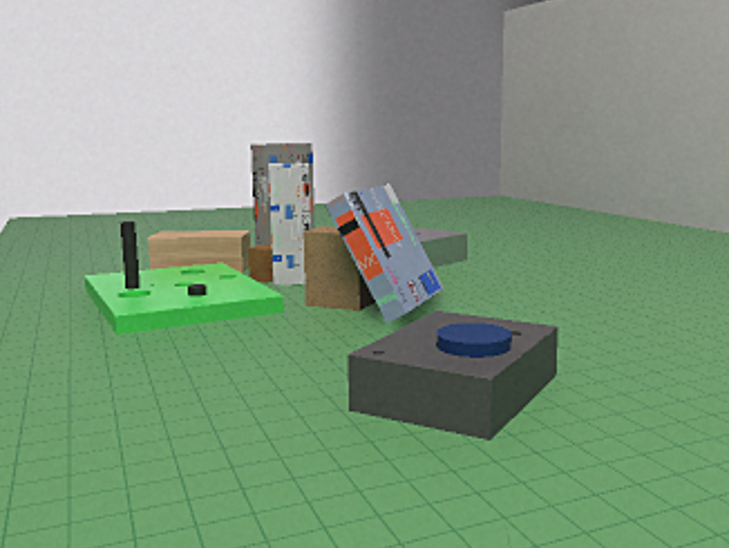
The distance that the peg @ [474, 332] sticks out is 0.9 cm.
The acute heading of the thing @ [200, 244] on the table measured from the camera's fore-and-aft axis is 87°.
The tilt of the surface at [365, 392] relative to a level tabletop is 90°.
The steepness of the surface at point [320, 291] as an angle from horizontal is 90°.
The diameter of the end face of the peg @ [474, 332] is 5.0 cm.
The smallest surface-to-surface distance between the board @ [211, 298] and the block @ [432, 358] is 21.0 cm.
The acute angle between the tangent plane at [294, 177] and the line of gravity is 0°.
